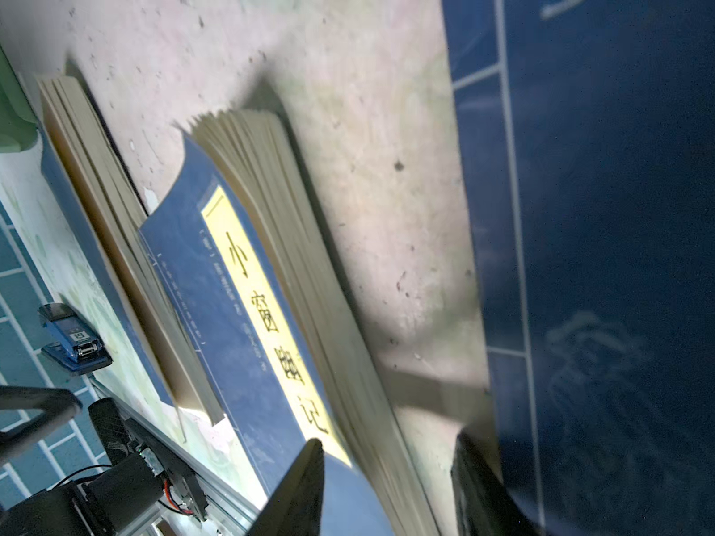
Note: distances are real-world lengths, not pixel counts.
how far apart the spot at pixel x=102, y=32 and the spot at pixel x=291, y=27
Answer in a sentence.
The distance is about 11.3 centimeters.
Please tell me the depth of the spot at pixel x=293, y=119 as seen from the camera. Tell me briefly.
9.1 centimeters, roughly.
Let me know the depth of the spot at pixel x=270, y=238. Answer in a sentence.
The depth is 8.4 centimeters.
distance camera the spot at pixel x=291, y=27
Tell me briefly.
Estimated at 8.2 centimeters.
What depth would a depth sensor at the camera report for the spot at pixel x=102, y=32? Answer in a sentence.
I'd estimate 14.2 centimeters.
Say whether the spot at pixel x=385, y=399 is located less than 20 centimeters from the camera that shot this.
Yes
